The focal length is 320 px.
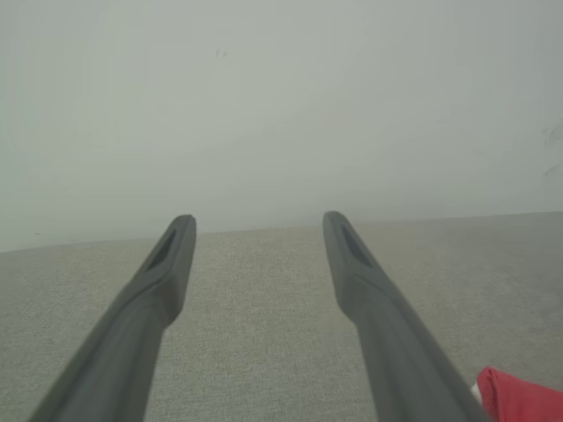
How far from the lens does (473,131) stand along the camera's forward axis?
26.27 inches

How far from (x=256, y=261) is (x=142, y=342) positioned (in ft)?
1.086

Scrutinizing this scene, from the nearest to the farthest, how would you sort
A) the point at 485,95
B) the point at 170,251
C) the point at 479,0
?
the point at 170,251 → the point at 479,0 → the point at 485,95

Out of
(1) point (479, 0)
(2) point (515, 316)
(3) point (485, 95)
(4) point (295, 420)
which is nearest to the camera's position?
(4) point (295, 420)

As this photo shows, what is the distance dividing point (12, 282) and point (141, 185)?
0.275 metres

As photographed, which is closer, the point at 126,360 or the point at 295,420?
the point at 126,360

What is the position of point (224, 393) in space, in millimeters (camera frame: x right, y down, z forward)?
(-42, 135, 241)

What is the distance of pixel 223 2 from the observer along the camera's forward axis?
49.7 centimetres

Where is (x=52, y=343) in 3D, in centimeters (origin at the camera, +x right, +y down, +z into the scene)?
(-20.1, 11.7, 28.0)

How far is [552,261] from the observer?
40.3 centimetres

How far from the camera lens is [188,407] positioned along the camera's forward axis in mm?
232

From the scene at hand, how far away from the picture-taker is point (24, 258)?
1.387ft

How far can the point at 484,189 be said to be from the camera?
2.414ft

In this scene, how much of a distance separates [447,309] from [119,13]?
0.601m

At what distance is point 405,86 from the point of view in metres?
0.602

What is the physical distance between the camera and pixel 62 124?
539 mm

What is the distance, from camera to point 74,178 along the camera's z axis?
0.582 m

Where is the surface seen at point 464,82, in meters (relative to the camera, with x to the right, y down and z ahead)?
(0.356, -0.250, 0.617)

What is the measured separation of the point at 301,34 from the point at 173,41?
21.3cm

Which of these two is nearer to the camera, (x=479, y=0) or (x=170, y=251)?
(x=170, y=251)

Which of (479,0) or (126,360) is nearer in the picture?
(126,360)

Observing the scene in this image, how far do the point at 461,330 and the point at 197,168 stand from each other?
48.4 cm

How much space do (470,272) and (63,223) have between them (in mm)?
686
